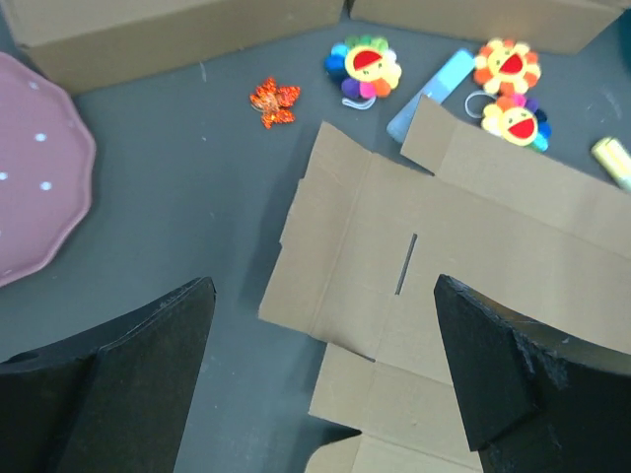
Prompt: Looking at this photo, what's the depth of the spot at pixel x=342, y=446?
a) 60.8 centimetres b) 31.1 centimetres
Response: b

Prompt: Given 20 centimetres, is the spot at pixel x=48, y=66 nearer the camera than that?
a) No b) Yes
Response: a

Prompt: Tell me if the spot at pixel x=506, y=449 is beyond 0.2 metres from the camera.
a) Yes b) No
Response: b

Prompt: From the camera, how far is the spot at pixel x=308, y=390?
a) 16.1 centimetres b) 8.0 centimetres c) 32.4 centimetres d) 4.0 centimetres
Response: c

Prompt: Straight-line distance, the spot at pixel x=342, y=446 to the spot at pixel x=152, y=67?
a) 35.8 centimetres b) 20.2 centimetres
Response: a

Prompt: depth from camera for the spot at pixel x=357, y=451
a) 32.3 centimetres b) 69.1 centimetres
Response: a

